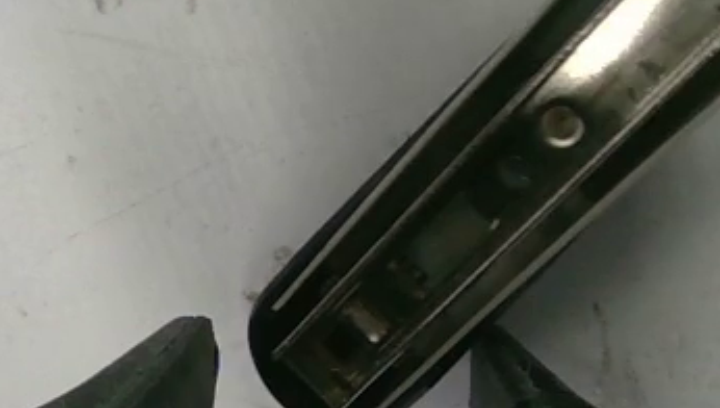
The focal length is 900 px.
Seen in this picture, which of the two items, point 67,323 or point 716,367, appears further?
point 67,323

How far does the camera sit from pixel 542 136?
10.8 centimetres

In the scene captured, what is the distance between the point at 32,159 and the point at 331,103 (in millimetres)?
66

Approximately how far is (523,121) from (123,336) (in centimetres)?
10.7

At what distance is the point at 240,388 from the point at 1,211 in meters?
0.06

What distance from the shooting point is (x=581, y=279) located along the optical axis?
0.14 meters

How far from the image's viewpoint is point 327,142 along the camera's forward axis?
149mm

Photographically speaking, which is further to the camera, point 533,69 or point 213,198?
point 213,198

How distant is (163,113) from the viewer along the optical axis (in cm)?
16.0

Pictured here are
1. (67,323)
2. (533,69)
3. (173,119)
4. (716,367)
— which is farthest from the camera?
(67,323)

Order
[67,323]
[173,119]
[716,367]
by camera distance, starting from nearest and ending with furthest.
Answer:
[716,367] < [173,119] < [67,323]

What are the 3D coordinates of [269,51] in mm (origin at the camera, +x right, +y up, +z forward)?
(-15, 25, 148)

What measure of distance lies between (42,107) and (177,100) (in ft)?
0.10

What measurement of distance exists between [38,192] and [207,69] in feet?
0.16

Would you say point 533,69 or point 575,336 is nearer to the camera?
point 533,69

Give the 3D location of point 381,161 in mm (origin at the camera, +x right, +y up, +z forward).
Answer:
(4, 7, 147)

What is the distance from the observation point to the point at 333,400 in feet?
0.46

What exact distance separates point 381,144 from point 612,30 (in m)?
0.05

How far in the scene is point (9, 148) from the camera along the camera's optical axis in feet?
0.58

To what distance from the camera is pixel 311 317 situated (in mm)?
137

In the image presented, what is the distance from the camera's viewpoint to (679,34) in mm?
98

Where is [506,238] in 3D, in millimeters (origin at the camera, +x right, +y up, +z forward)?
(20, -5, 120)

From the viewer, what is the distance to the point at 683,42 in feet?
0.32
